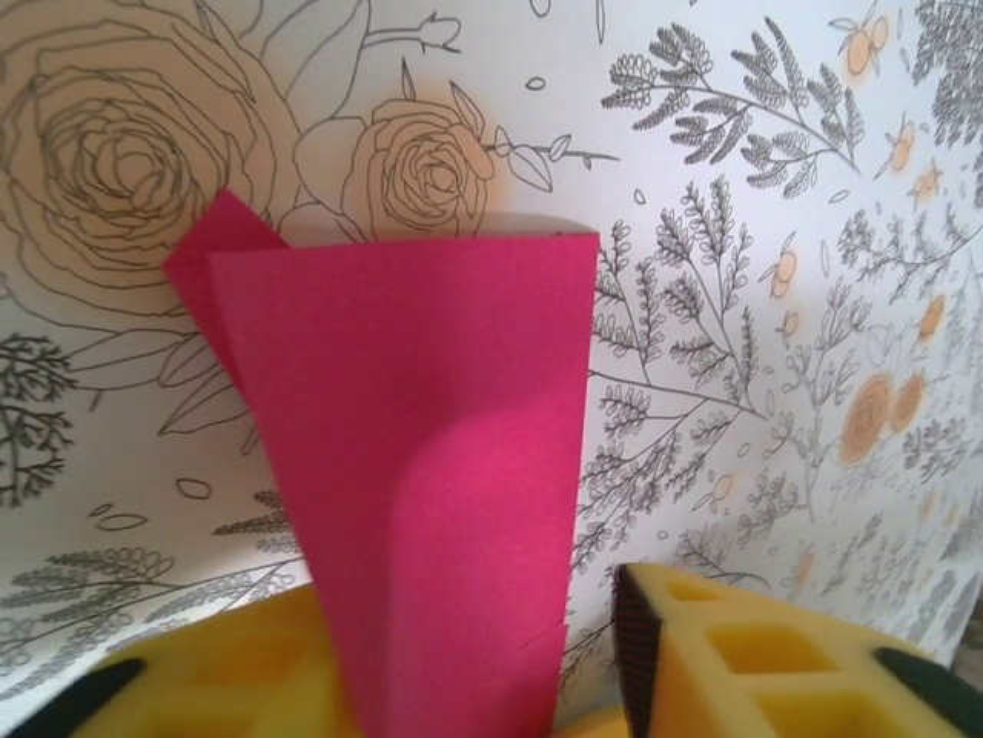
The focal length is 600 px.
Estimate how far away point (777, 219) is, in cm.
16.3
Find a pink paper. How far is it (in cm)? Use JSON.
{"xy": [410, 375], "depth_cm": 10.0}
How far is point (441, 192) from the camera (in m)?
0.102
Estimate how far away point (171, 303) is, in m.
0.083
